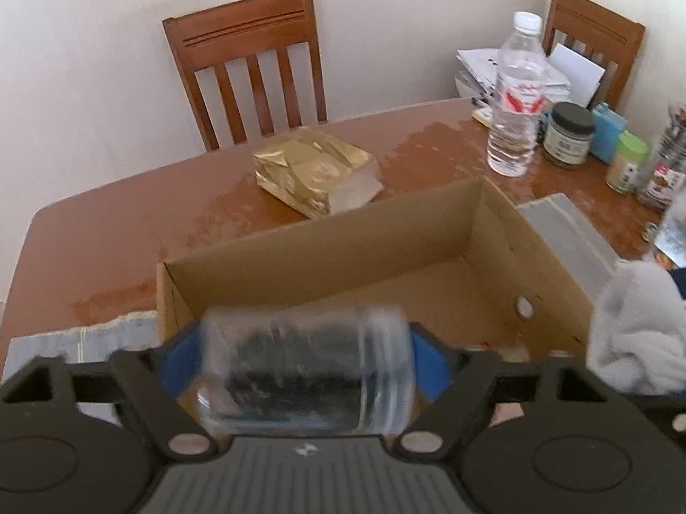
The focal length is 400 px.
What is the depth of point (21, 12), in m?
0.687
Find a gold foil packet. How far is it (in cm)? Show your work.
Position in the image: (317, 173)
Endpoints: (300, 212), (332, 137)
Apparent size = √((332 - 300)² + (212 - 137)²) = 82 px
True size ≈ 9.6 cm
Depth = focal length · true size / apparent size = 400 · 9.6 / 82 = 46.8 cm
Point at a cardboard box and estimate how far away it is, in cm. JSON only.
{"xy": [452, 254], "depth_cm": 38.8}
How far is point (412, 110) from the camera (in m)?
0.618
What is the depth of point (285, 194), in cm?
47.6
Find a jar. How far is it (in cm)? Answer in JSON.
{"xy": [570, 130], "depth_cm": 44.1}
